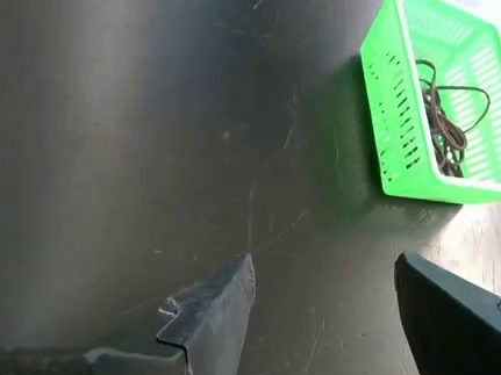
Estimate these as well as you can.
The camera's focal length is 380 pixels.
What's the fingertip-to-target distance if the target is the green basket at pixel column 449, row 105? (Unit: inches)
10.2 inches
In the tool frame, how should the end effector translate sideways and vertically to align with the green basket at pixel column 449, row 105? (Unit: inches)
4.6 inches right, then 1.1 inches up
